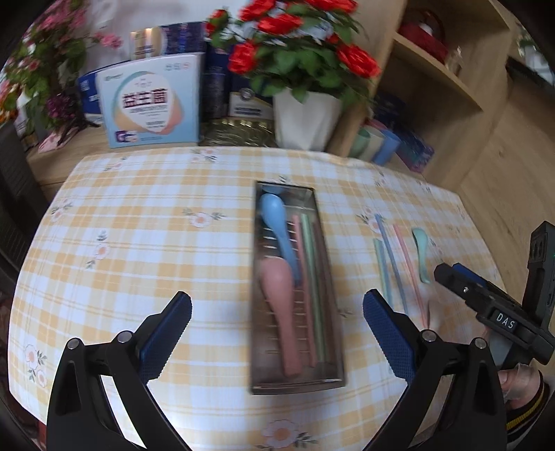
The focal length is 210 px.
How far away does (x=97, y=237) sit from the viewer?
24.6cm

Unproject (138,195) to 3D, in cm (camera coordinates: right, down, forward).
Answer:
(-23.9, -6.1, 31.3)

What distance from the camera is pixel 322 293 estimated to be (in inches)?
10.18

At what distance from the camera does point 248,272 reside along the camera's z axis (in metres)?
0.268

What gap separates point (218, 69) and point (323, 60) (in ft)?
1.185

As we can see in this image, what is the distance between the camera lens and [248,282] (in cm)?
26.0

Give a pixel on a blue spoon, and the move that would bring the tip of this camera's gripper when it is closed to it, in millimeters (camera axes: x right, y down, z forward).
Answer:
[279, 226], offset (5, -41, 177)

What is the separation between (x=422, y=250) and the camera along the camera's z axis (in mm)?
342

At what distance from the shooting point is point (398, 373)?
0.061 metres

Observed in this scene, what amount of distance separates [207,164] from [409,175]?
2.064 ft

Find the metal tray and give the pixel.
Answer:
(322, 250)

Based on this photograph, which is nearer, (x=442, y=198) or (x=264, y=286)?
(x=264, y=286)

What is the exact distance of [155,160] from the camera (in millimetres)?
380

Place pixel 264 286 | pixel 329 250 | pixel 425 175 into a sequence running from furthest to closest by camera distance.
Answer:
pixel 425 175 > pixel 329 250 > pixel 264 286

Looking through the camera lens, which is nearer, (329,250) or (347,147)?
(329,250)

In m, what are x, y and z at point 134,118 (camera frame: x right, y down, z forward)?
(-0.352, -0.279, 0.390)

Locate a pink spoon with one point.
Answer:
(281, 312)

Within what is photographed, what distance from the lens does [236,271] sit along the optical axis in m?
0.267

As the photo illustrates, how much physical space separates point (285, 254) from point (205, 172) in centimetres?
22.7

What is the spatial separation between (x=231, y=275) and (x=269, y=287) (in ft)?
0.172
